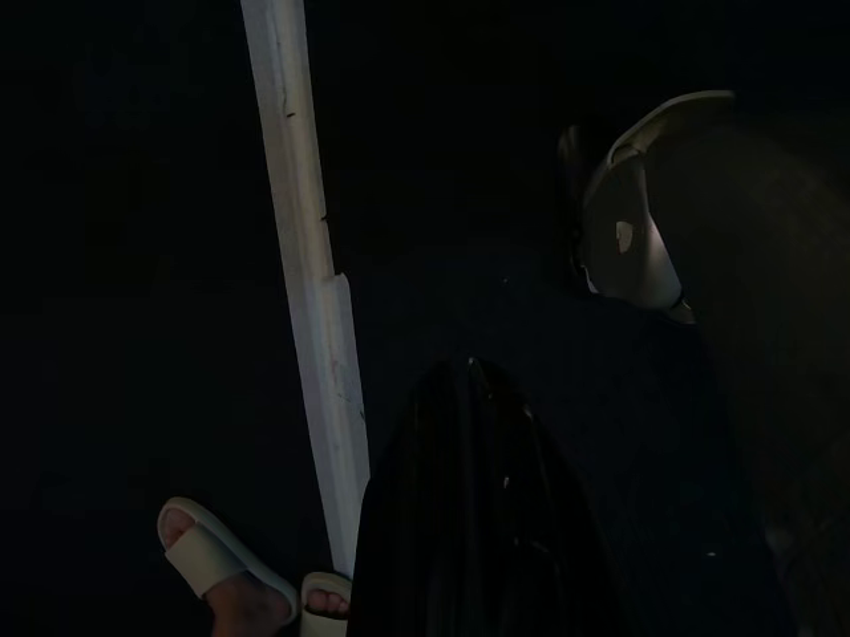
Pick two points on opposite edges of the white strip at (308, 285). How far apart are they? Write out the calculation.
True span ≈ 7.4 cm
Opposite edges: (287, 289), (345, 280)
Span in the image = √((345 - 287)² + (289 - 280)²) = 59 px
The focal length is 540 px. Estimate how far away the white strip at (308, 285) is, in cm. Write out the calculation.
Depth = focal length · true span / span in the image = 540 · 7.4 / 59 = 67.7 cm
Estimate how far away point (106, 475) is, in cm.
81.5
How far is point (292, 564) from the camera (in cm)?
84.3
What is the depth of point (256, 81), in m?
0.566
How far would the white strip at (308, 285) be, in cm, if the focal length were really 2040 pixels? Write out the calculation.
Depth = focal length · true span / span in the image = 2040 · 7.4 / 59 = 255.9 cm
